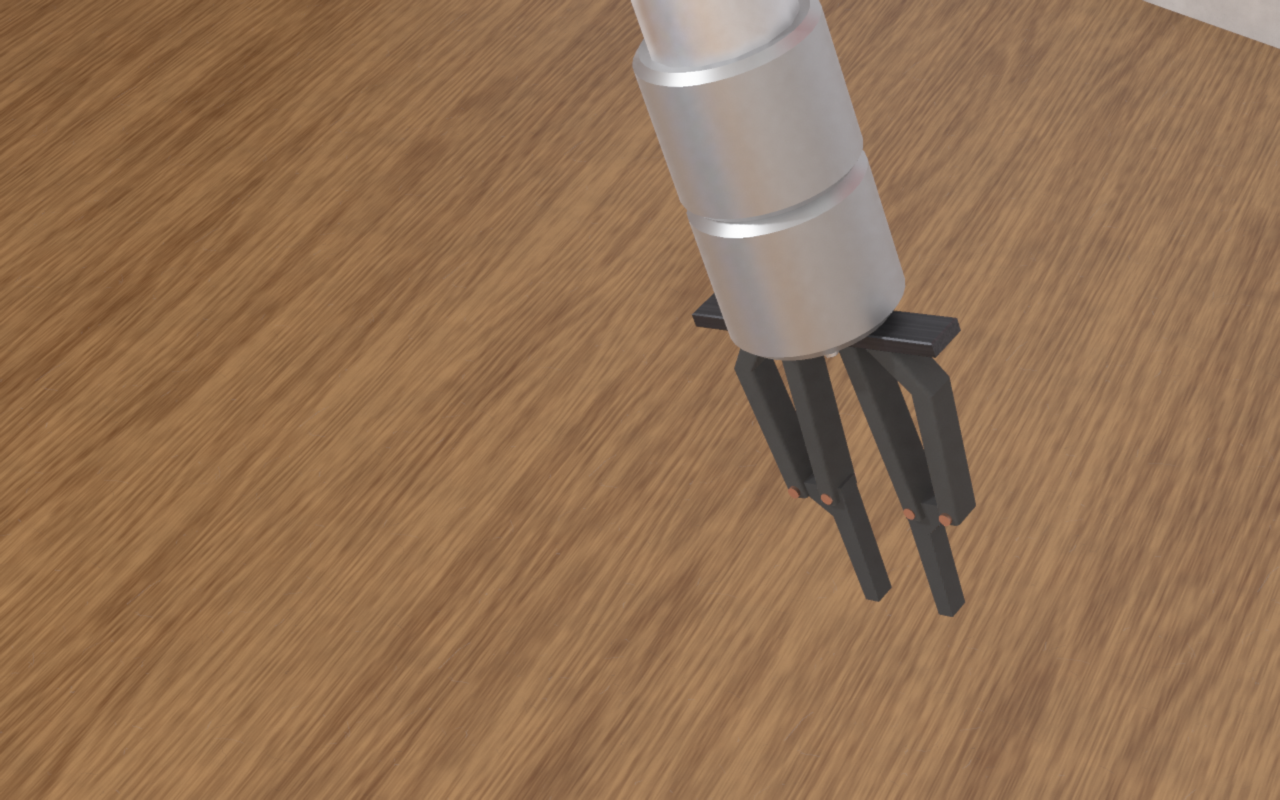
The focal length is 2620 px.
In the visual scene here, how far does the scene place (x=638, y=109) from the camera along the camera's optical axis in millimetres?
3200

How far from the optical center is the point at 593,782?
6.913 ft

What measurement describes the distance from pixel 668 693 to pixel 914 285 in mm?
730

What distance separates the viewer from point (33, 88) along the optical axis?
3390 millimetres

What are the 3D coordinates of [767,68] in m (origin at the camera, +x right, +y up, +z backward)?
(0.039, 0.102, -0.809)

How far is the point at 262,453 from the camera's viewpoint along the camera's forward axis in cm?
257.7

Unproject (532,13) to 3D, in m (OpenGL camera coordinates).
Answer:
(-0.143, 0.514, -3.483)

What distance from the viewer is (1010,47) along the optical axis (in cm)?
327.7

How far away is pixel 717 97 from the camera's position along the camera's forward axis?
2.666ft

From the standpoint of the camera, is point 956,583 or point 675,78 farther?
point 956,583

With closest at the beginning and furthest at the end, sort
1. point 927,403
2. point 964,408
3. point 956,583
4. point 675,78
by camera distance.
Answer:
point 675,78, point 927,403, point 956,583, point 964,408

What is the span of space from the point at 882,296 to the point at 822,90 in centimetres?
7.7

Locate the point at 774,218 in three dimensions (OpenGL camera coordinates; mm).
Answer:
(43, 58, -838)

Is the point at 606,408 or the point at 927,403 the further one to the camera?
the point at 606,408

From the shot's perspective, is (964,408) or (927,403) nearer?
(927,403)

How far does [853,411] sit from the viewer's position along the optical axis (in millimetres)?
2564

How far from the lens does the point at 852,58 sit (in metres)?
3.28

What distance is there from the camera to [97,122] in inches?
129.28

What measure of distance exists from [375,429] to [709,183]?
179.2 cm

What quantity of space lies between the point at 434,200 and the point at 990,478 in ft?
2.84

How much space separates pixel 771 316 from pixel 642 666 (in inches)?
55.20

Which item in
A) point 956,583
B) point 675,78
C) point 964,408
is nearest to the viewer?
point 675,78

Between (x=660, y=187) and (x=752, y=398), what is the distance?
2.10m
